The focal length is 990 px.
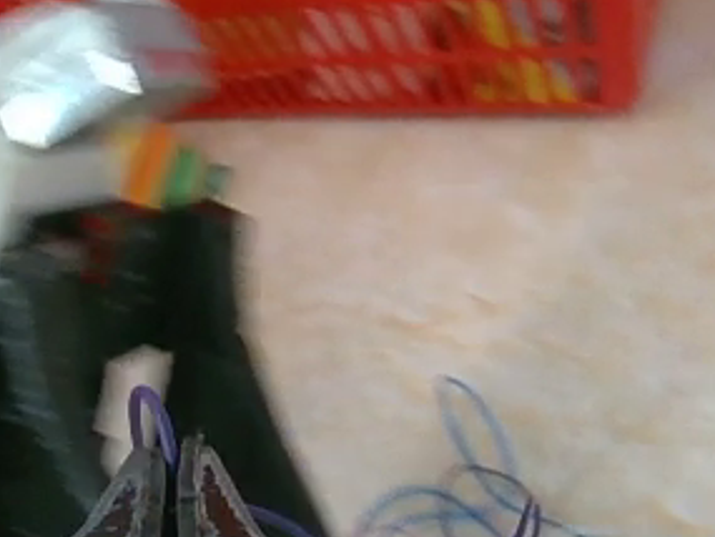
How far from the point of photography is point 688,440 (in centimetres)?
46.9

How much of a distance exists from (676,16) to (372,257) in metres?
0.220

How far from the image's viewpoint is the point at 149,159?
0.620 meters

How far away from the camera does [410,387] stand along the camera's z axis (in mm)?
526

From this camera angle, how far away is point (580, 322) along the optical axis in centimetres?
51.7

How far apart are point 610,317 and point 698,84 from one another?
0.149m

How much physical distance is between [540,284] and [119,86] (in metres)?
0.341

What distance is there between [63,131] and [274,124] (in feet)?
1.397

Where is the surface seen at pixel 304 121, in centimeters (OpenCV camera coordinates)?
(-3.6, -9.5, 65.4)

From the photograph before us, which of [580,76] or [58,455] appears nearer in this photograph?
[58,455]

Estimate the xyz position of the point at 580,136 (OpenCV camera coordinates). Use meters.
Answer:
(0.122, -0.072, 0.579)

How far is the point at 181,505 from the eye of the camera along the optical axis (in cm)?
11.4

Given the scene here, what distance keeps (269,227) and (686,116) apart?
241 millimetres

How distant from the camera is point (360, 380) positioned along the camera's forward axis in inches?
21.21

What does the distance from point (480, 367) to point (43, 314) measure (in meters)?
0.329

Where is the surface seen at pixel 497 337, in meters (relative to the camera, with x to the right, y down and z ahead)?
(0.071, 0.037, 0.527)

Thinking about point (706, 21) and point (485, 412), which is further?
point (706, 21)

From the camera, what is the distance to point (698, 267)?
1.686 ft

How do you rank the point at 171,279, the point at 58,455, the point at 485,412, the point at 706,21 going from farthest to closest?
the point at 706,21, the point at 485,412, the point at 171,279, the point at 58,455

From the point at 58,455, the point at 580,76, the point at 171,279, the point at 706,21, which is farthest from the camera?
the point at 706,21

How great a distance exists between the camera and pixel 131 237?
0.920 feet

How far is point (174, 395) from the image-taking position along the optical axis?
314 millimetres
